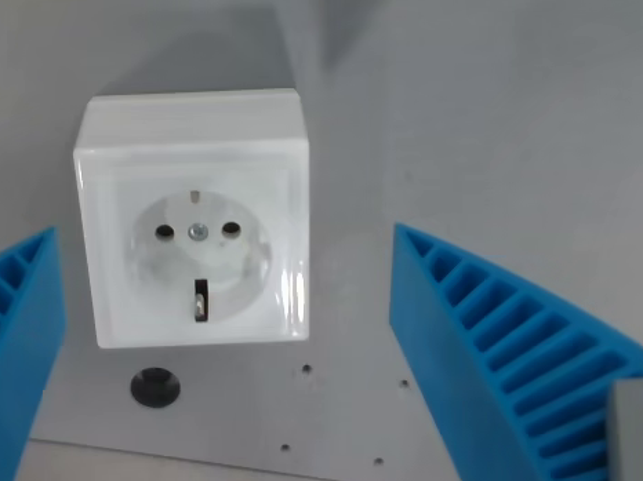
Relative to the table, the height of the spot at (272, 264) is 4.8 cm.
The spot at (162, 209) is 3.5 cm above the table.
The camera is 24.8 cm above the table.
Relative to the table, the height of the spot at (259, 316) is 4.8 cm.
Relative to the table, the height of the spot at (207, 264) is 3.2 cm.
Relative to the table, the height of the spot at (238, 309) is 4.8 cm.
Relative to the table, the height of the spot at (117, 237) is 4.5 cm.
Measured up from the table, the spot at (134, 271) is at 4.3 cm.
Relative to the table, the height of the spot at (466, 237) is 0.0 cm.
